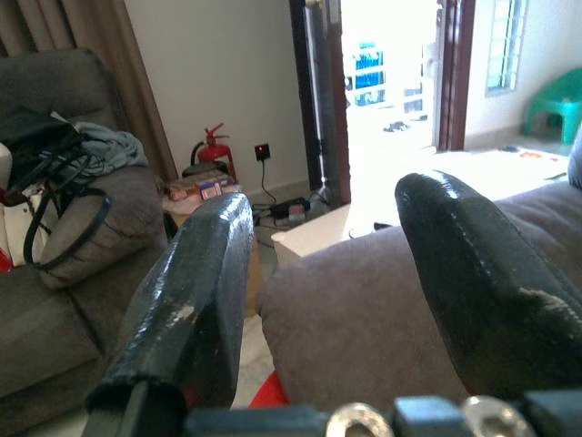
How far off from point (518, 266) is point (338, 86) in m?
1.095

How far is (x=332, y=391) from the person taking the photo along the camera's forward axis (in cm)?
41.2

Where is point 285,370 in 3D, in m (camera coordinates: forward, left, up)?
(0.452, 0.003, -0.193)

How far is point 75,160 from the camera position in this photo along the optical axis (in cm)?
106.9

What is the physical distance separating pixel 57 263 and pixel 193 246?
2.908 ft

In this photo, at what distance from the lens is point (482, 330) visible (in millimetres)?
64

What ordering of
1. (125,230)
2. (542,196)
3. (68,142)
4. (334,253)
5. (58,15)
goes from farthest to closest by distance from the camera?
(58,15) → (68,142) → (125,230) → (542,196) → (334,253)

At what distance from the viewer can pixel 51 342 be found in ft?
2.788

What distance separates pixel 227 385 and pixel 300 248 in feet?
3.085

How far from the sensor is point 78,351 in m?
0.893

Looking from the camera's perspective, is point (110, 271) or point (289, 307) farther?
point (110, 271)

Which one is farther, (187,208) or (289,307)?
(187,208)

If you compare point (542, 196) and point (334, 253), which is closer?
point (334, 253)

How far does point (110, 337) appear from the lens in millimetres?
927

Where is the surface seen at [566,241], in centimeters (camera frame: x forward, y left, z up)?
(55.6, -42.7, -4.1)

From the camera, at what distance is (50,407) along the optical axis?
3.072ft

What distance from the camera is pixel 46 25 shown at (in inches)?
53.98

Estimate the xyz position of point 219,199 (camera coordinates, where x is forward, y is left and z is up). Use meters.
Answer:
(0.085, 0.016, 0.004)

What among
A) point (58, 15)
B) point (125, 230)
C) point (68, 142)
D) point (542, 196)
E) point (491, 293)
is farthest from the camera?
point (58, 15)

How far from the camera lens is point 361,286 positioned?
480mm

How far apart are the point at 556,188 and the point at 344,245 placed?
43.8 centimetres

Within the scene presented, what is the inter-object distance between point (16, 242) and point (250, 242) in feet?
3.335

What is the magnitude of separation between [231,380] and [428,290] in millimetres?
49
